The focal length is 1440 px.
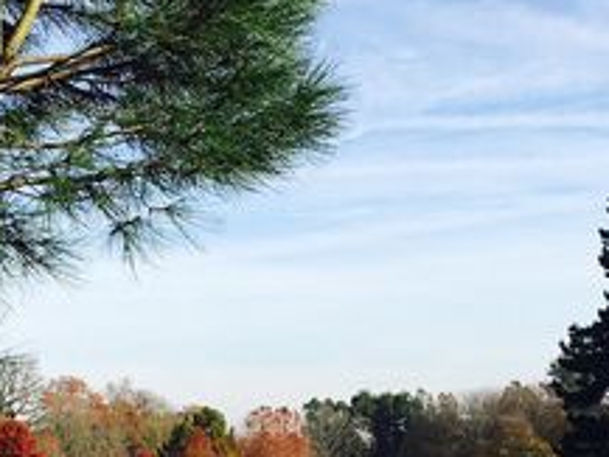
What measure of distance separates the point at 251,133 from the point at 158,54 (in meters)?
0.48

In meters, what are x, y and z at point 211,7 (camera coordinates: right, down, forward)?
(-0.33, -0.80, 5.23)

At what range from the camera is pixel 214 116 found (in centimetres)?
562

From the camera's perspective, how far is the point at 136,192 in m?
5.95

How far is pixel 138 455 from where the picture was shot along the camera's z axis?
7280 cm

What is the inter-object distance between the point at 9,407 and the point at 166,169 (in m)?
1.19

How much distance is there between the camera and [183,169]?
5.80m

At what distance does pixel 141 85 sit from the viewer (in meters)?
5.83

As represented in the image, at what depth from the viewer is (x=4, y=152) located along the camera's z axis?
5.26 m

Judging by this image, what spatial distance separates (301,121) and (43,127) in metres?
1.02

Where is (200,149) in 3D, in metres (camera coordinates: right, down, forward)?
(-0.41, -0.31, 5.68)

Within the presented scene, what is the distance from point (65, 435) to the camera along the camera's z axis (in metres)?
71.6

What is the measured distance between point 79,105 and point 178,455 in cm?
6732

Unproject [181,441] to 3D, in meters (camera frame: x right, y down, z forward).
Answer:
(-6.09, 10.56, 72.12)

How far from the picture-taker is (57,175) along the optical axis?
5.42 meters

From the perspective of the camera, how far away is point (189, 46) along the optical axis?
5476mm
